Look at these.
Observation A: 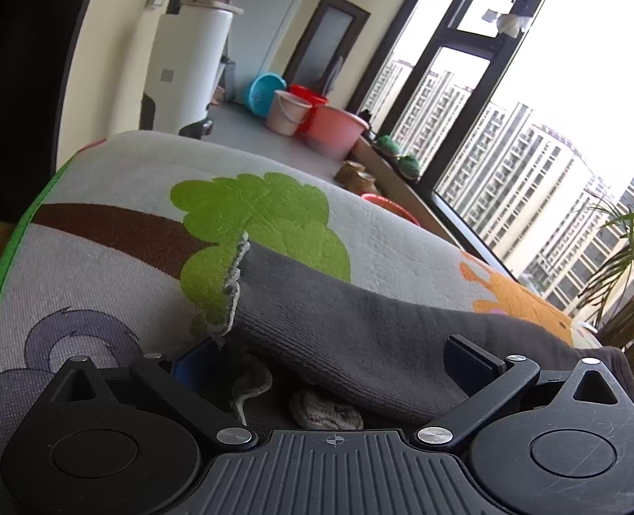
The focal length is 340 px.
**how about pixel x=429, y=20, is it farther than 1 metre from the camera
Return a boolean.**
True

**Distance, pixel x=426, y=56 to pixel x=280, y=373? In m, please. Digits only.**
2.37

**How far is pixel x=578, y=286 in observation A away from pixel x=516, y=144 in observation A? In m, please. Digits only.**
0.73

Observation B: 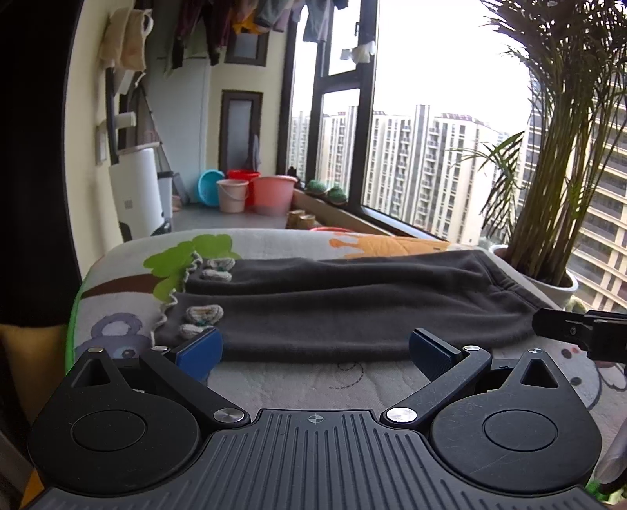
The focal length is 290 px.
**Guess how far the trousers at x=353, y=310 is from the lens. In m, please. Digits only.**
0.30

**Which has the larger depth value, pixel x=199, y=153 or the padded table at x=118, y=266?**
pixel x=199, y=153

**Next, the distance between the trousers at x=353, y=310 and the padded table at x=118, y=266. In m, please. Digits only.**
0.33

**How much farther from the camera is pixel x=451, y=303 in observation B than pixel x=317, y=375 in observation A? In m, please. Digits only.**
0.19

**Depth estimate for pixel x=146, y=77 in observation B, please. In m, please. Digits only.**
1.91

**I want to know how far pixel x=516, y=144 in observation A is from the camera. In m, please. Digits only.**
1.36

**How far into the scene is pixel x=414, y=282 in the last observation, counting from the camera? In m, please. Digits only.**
0.34

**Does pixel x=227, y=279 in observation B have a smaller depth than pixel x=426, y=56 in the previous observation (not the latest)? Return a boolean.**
True

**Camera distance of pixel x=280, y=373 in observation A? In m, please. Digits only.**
0.13

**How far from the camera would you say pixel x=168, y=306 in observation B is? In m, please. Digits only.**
0.24

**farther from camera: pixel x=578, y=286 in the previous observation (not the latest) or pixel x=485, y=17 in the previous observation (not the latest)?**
pixel x=485, y=17 in the previous observation (not the latest)

